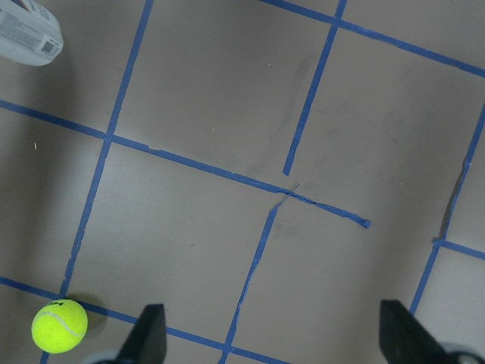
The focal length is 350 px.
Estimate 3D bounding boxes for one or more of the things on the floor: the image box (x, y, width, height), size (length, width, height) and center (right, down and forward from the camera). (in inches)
yellow tennis ball: [31, 300, 57, 53]; [2.3, 2.1, 2.5]; [-9.1, 7.1, 18.1] in

